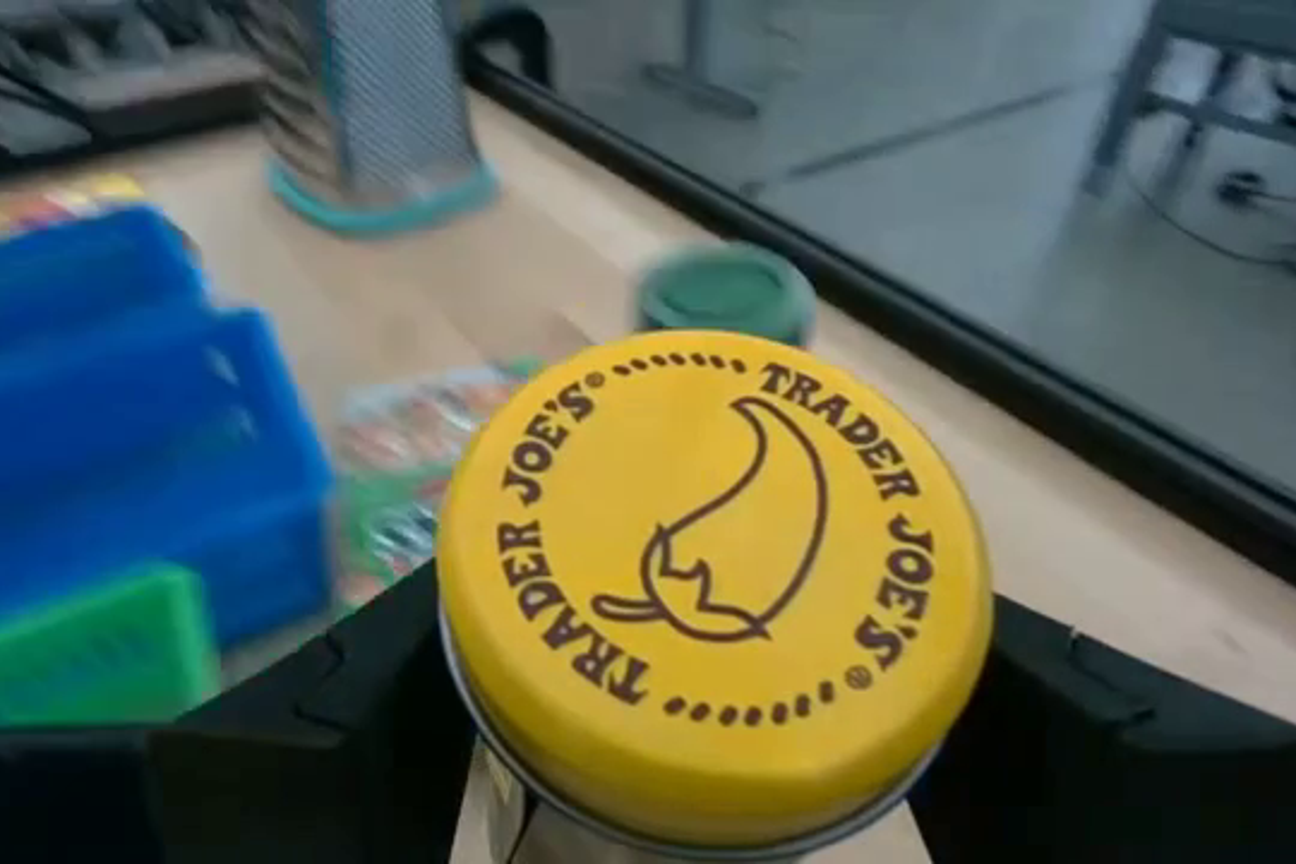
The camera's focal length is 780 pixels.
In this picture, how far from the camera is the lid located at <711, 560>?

around 0.063 metres

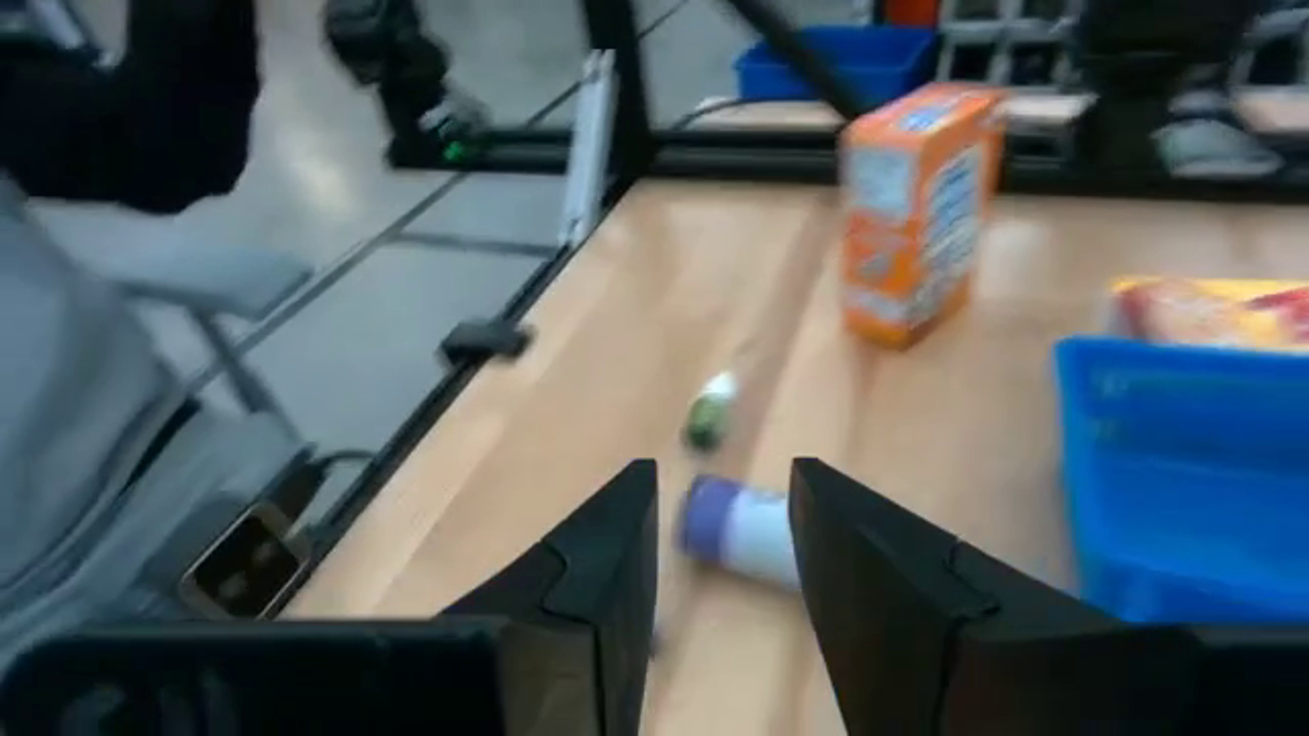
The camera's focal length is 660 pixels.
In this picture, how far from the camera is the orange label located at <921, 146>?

around 0.294 metres

